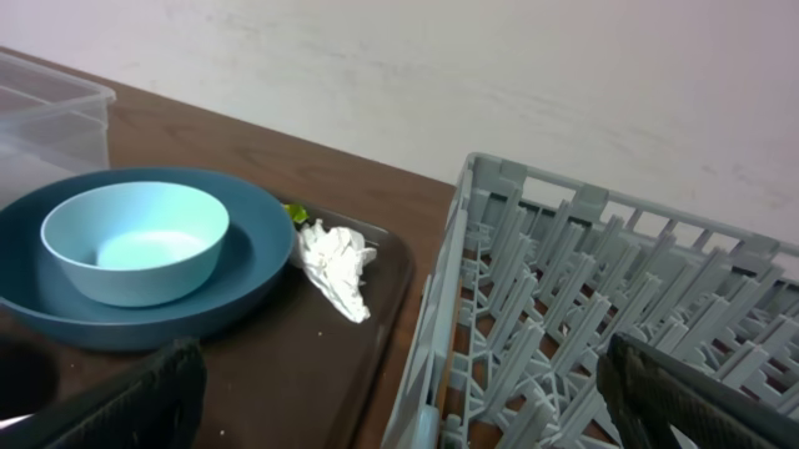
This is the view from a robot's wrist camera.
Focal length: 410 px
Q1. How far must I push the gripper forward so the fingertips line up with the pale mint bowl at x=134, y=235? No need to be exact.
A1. About 9 in.

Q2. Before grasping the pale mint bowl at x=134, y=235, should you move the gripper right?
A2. no

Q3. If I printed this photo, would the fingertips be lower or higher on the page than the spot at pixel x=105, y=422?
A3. Higher.

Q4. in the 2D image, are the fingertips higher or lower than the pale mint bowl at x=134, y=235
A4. Lower.

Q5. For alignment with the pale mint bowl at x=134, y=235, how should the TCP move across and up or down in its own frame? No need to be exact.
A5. Left by 9 in, down by 3 in.

